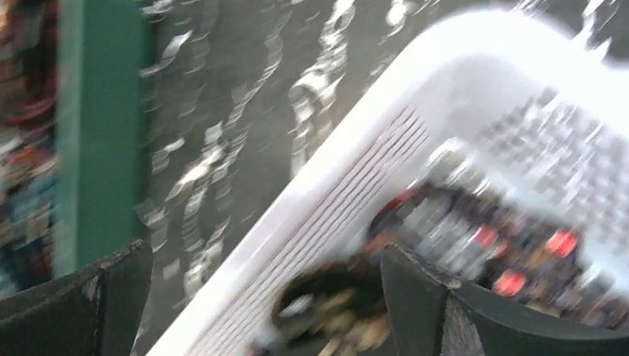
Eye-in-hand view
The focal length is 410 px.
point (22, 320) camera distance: 7.1 cm
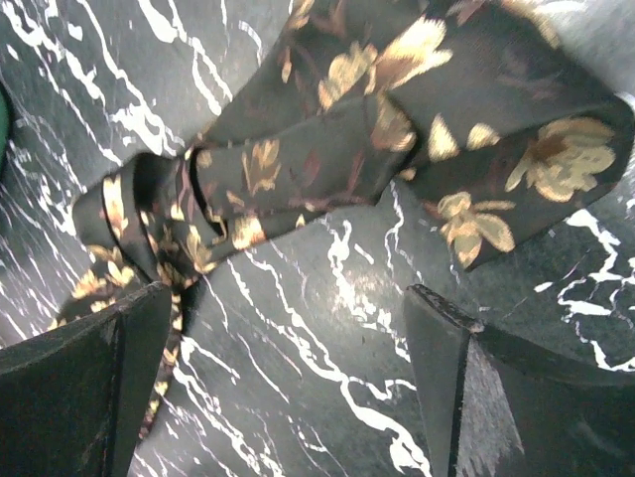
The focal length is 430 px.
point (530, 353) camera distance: 8.6 cm
